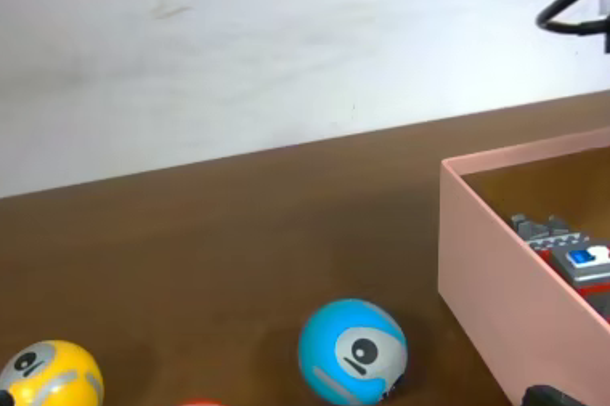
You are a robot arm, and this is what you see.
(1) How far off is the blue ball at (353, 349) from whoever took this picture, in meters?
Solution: About 0.264 m
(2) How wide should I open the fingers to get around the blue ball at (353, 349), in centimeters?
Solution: About 5.6 cm
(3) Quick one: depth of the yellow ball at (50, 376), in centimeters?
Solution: About 27.8 cm
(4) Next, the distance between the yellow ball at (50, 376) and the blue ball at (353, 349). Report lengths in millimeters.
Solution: About 162 mm
